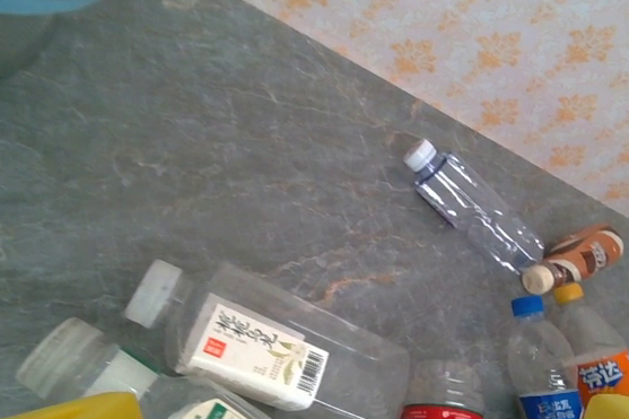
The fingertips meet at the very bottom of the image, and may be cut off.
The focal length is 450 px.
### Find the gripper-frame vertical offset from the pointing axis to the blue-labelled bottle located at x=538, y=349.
Down by 230 millimeters.

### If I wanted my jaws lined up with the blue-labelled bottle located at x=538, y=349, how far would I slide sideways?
Right by 188 millimeters.

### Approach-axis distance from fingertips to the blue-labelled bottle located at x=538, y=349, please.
312 millimeters.

